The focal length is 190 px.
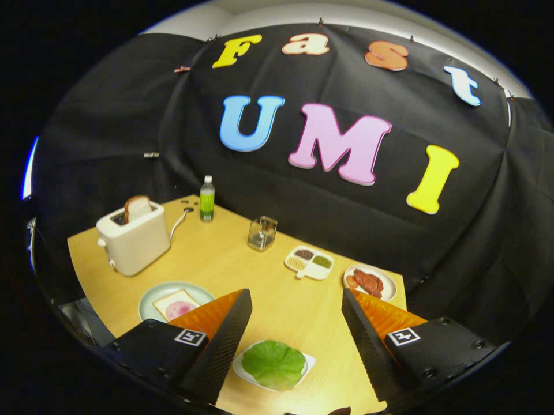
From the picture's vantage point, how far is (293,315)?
1.275ft

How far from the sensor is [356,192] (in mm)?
666

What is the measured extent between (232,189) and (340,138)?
1.874 feet

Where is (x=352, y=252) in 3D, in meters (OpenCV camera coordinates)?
(0.318, 0.219, 0.741)

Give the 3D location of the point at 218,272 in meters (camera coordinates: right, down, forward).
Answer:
(-0.181, 0.221, 0.518)

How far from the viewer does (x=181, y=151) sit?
40.47 inches

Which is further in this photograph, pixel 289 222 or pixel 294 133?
pixel 289 222

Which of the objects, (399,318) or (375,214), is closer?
(399,318)

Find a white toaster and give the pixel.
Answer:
(133, 242)

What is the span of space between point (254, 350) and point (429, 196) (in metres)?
0.79

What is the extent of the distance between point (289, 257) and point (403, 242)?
0.47m

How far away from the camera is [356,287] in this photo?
47.8 cm

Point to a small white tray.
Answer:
[308, 364]

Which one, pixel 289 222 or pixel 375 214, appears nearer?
pixel 375 214

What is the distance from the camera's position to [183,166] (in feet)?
3.44

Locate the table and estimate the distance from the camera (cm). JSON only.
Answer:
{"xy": [227, 253], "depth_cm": 61.9}

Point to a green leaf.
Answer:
(274, 364)

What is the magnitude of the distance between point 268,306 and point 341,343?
0.21m

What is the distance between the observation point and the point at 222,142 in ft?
2.85

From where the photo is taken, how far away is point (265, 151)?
783 mm

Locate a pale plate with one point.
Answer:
(148, 302)

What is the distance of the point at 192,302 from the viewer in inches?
13.67

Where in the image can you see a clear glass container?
(262, 233)
